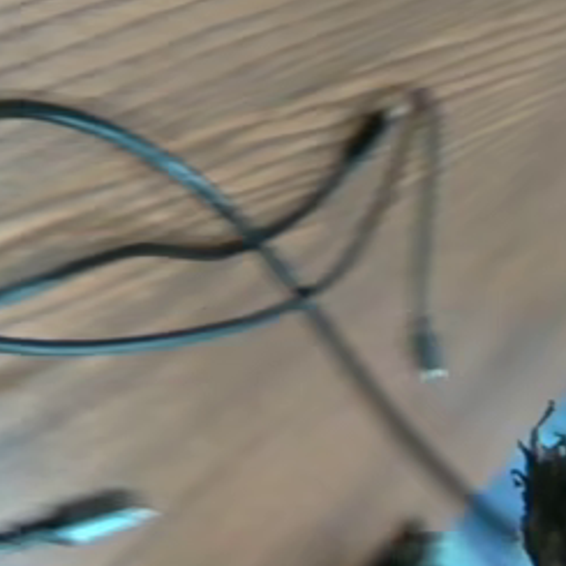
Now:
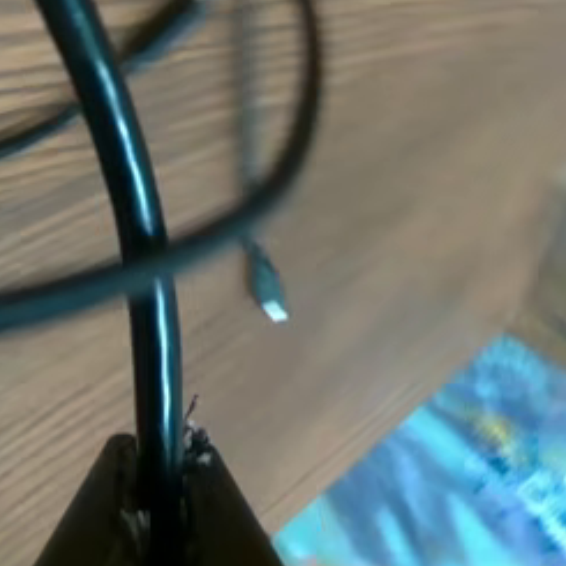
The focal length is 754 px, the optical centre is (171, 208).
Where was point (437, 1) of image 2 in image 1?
[527, 82]
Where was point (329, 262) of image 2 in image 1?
[467, 290]
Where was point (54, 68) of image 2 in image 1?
[309, 172]
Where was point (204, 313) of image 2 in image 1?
[386, 335]
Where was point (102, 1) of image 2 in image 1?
[331, 127]
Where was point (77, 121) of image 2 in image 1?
[316, 204]
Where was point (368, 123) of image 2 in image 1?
[487, 179]
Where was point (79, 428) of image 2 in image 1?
[311, 428]
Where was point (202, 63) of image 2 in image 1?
[383, 155]
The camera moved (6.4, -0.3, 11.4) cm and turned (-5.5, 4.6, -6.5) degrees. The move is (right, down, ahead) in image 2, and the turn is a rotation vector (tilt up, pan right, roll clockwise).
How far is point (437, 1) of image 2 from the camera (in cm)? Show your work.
Same point in image 1: (527, 82)
Lens distortion: small
Corrected for the turn = (527, 82) rotated by (5.5, -4.6, 6.5) degrees = (477, 49)
Disparity in y = 49 - 1 = 48 px
Pixels from centre = 49 - 208 = -159 px
Depth = (focal length * move down - pixels from centre * move ahead) / disparity = (754 * (-0.3) - (-159) * 11.4) / 48 = (-226.2 - (-1812.6)) / 48 = 1586.4 / 48 = 33.1 cm
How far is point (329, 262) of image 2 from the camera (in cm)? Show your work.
Same point in image 1: (467, 290)
Lens distortion: small
Corrected for the turn = (467, 290) rotated by (5.5, -4.6, 6.5) degrees = (391, 245)
Disparity in x = 391 - 329 = 62 px
Pixels from centre = 391 - 171 = 220 px
Depth = (focal length * move right - pixels from centre * move ahead) / disparity = (754 * 6.4 - 220 * 11.4) / 62 = (4825.6 - 2508) / 62 = 2317.6 / 62 = 37.4 cm
